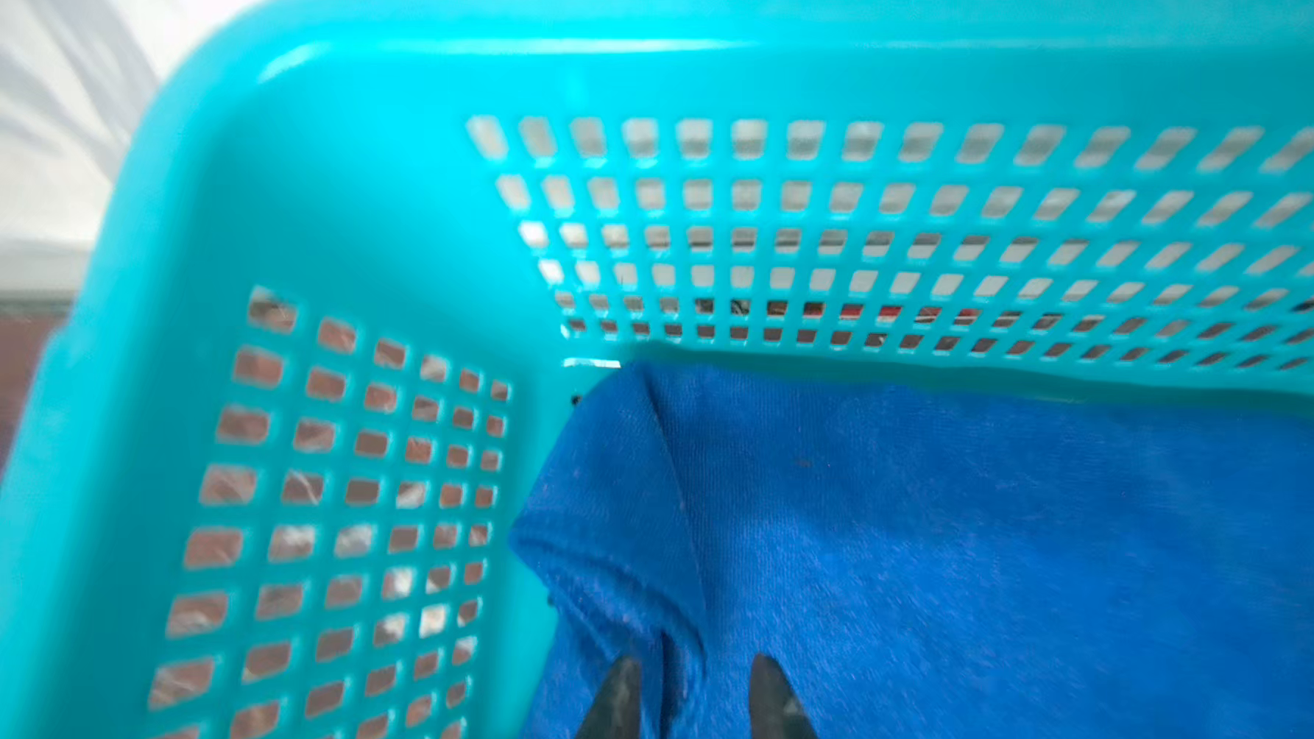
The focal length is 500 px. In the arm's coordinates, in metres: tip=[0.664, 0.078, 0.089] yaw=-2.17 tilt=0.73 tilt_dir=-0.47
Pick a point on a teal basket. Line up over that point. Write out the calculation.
Teal basket: at (1067, 183)
Where the gripper would land: (699, 635)
Offset right in the image ~ 0.073 m
Offset up in the image ~ 0.084 m
Image right, in the arm's axes = (cos(yaw), sin(yaw)) = (cos(-2.17), sin(-2.17)) = (-0.564, -0.826)
Image up, in the arm's axes = (-sin(yaw), cos(yaw)) = (0.826, -0.564)
Move = offset right * image right + offset up * image up = 0.073 * (-0.564, -0.826) + 0.084 * (0.826, -0.564) = (0.028, -0.108) m
Goal = tip + move = (0.664, 0.078) + (0.028, -0.108) = (0.692, -0.030) m
Distance to move = sqrt(0.028**2 + (-0.108)**2) = 0.112 m
Lined up to begin with (within 0.02 m)? 0.112 >= 0.02, so no
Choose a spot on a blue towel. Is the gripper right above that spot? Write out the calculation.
Blue towel: at (1082, 613)
Where the gripper would land: (699, 635)
Offset right in the image ~ 0.109 m
Offset up in the image ~ 0.003 m
Image right, in the arm's axes = (cos(yaw), sin(yaw)) = (cos(-2.17), sin(-2.17)) = (-0.564, -0.826)
Image up, in the arm's axes = (-sin(yaw), cos(yaw)) = (0.826, -0.564)
Move = offset right * image right + offset up * image up = 0.109 * (-0.564, -0.826) + 0.003 * (0.826, -0.564) = (-0.059, -0.092) m
Goal = tip + move = (0.664, 0.078) + (-0.059, -0.092) = (0.605, -0.014) m
Distance to move = sqrt((-0.059)**2 + (-0.092)**2) = 0.109 m
Lined up (within 0.02 m)? 0.109 >= 0.02, so no
